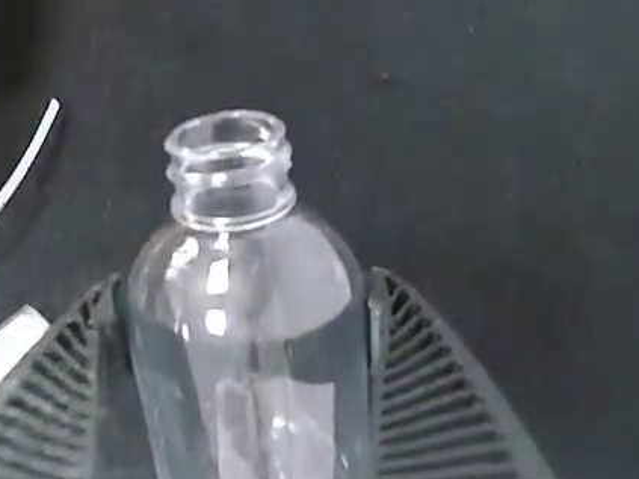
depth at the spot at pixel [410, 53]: 27.1 cm
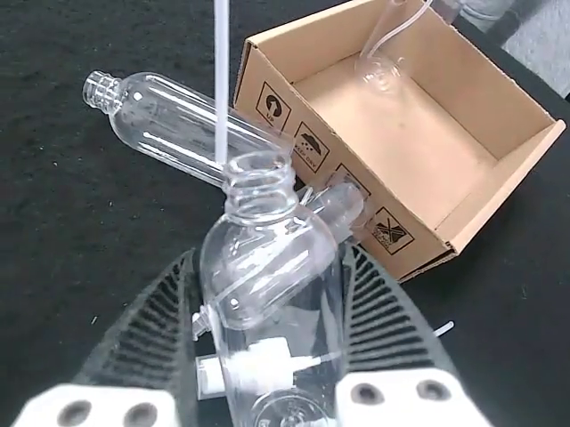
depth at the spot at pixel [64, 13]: 25.9 cm
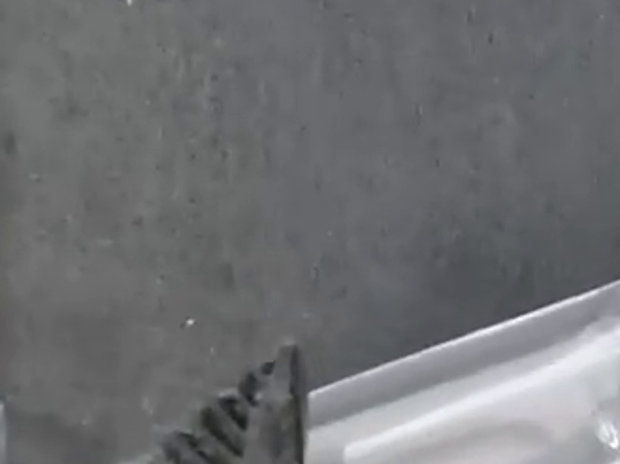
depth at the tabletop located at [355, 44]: 16.8 cm
